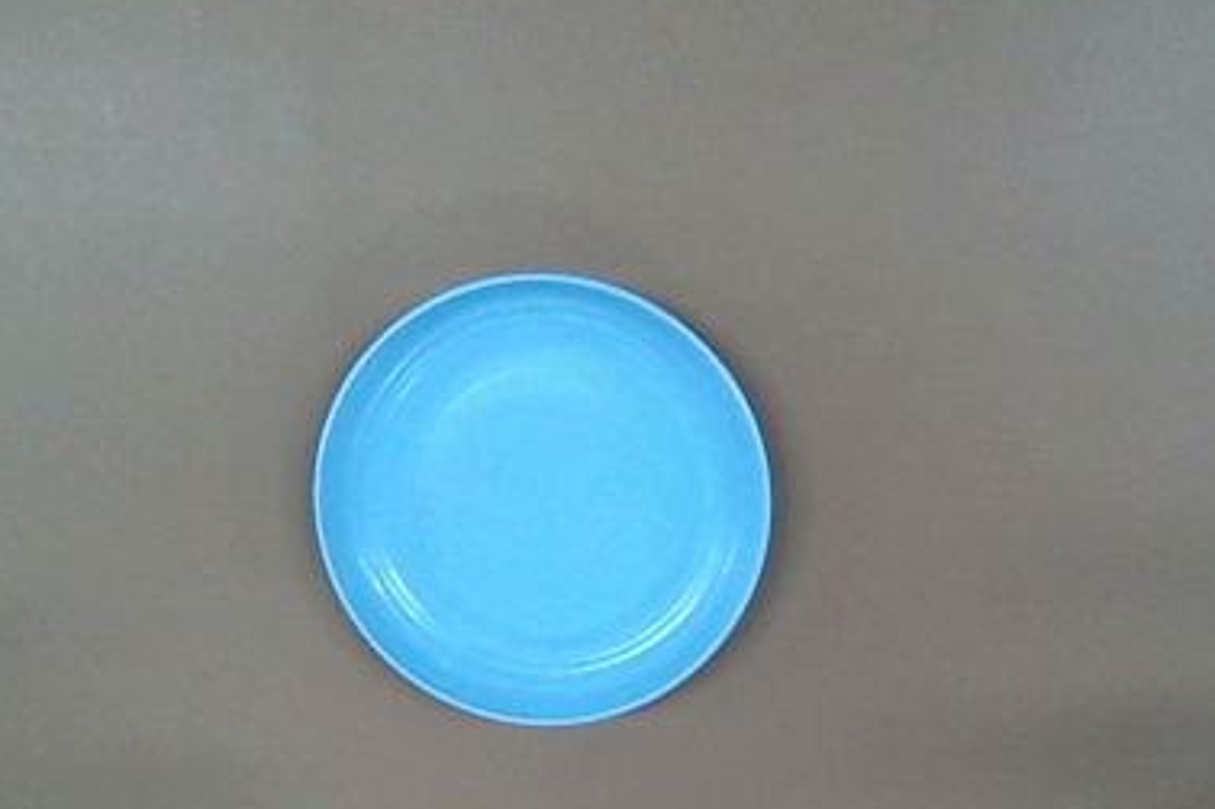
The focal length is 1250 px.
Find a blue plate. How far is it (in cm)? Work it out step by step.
Location: (546, 475)
Endpoints: (317, 499), (768, 499)
Size in the image = 768 - 317 = 451 px
True size: about 20.0 cm
Depth = focal length * true size / size in the image = 1250 * 20.0 / 451 = 55.4 cm
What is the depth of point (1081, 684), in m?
0.58
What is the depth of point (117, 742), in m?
0.60
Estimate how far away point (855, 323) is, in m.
0.55
